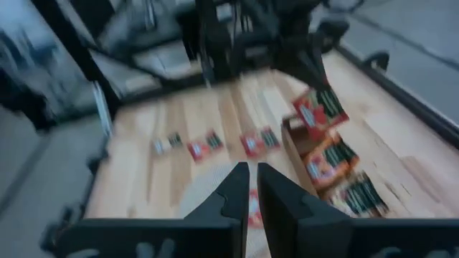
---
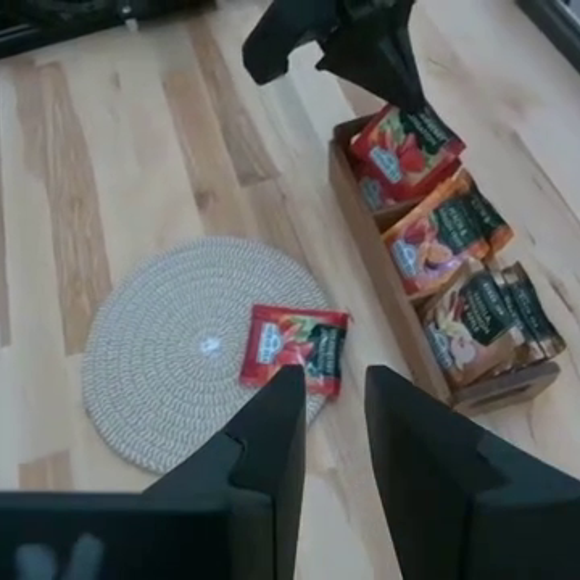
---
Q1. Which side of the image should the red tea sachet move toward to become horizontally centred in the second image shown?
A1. left

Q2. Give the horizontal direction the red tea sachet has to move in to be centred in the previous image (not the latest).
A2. left

